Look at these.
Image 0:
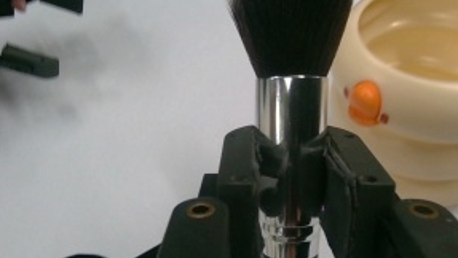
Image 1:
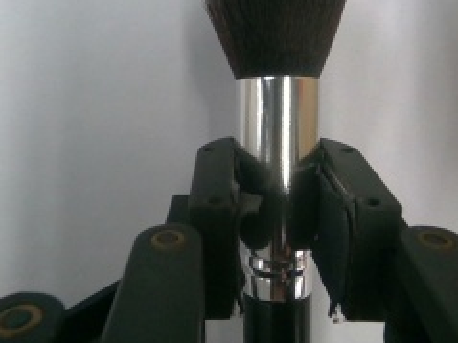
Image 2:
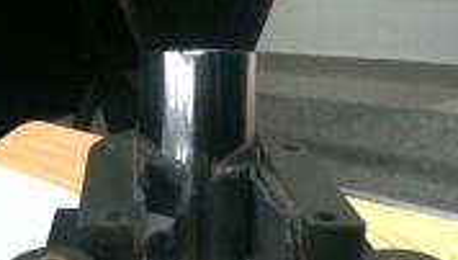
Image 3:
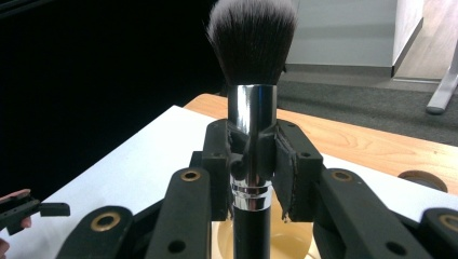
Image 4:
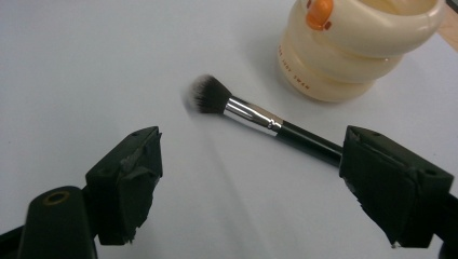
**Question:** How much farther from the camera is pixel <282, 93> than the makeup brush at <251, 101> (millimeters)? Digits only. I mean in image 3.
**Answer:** 1675

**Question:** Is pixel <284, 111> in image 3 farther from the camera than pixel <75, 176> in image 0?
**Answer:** Yep.

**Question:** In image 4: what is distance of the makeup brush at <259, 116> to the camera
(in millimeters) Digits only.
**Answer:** 203

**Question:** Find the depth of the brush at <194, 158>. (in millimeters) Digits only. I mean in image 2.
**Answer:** 92

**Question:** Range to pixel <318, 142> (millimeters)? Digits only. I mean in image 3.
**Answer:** 403

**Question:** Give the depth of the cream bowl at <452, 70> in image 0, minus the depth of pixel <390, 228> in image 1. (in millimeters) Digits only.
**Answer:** 126

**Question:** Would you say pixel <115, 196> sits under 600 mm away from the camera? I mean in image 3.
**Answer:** Yep.

